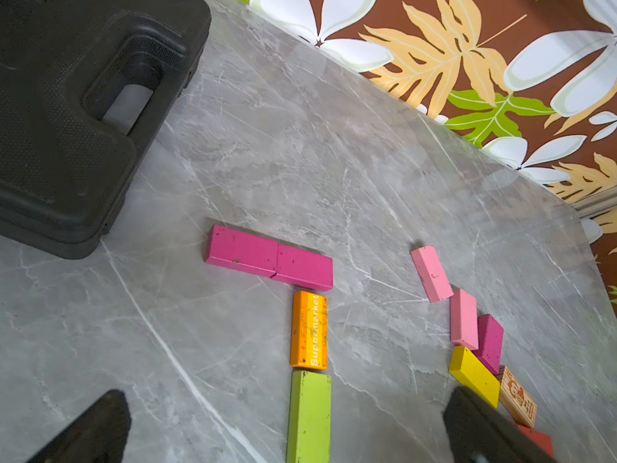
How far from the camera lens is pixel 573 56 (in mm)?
507

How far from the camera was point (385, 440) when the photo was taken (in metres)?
0.298

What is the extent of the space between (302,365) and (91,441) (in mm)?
204

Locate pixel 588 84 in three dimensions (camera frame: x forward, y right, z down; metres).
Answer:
(0.547, 0.444, -0.221)

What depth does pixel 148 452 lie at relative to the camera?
0.202m

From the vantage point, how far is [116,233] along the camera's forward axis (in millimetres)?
234

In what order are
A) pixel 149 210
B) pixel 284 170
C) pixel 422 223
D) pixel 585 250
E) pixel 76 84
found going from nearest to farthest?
pixel 76 84 → pixel 149 210 → pixel 284 170 → pixel 422 223 → pixel 585 250

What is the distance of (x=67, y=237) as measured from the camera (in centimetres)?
17.5

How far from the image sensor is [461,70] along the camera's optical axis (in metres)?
0.531

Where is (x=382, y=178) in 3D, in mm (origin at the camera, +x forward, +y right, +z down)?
(433, 95, -65)

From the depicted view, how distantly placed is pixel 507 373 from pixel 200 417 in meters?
0.359

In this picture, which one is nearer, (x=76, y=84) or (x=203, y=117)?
(x=76, y=84)

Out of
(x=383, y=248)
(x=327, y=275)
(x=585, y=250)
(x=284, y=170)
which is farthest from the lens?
(x=585, y=250)

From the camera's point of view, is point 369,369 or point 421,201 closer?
point 369,369

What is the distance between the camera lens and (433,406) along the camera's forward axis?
1.123 feet

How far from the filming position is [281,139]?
361mm

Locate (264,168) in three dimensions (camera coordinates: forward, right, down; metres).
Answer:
(0.333, -0.046, -0.061)

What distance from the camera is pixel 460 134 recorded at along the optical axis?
641mm

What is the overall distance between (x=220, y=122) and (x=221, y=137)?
0.056ft

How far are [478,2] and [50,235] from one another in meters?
0.542

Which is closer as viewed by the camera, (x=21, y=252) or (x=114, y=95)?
(x=21, y=252)

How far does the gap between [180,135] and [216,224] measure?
0.093 meters

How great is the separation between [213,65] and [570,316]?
658 millimetres
